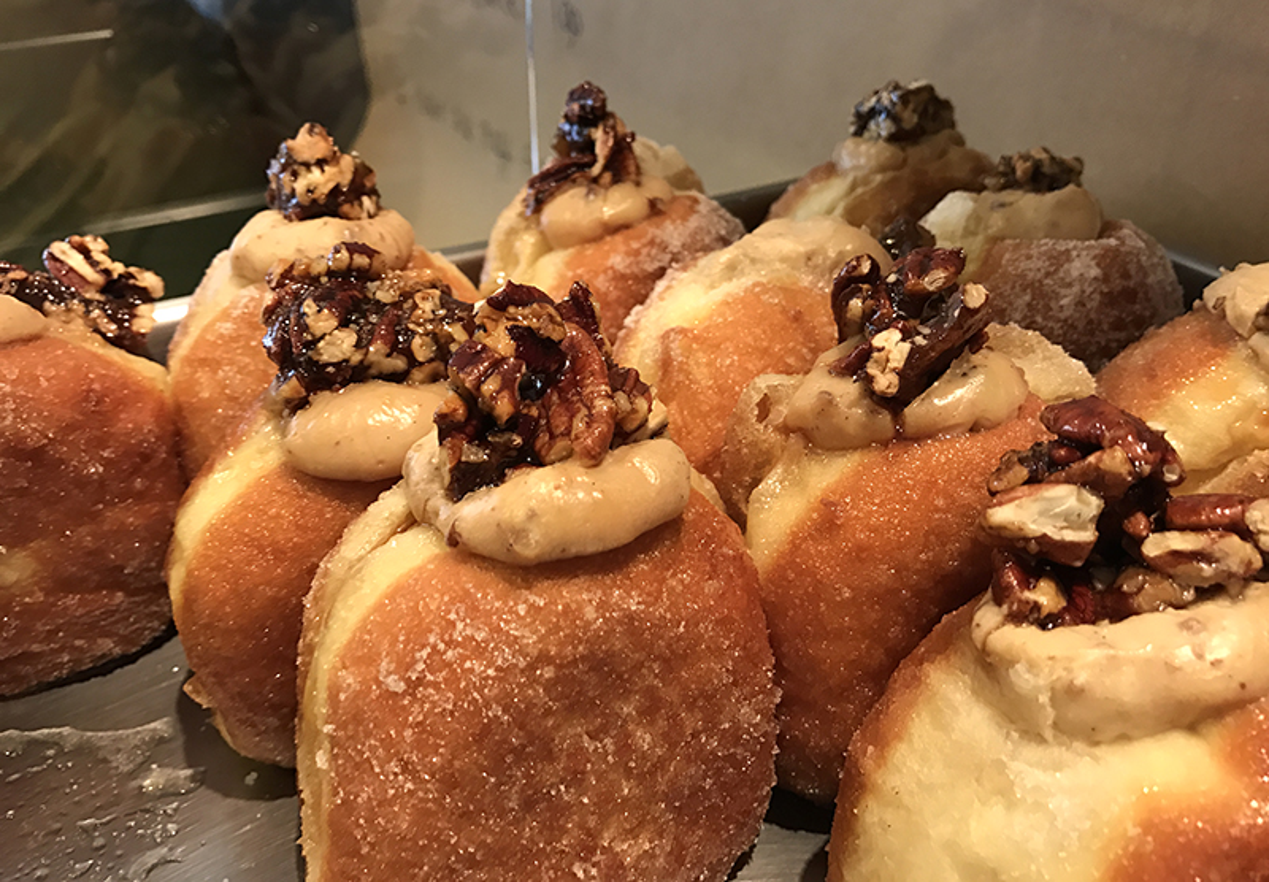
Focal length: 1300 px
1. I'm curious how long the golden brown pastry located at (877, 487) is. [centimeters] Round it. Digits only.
11
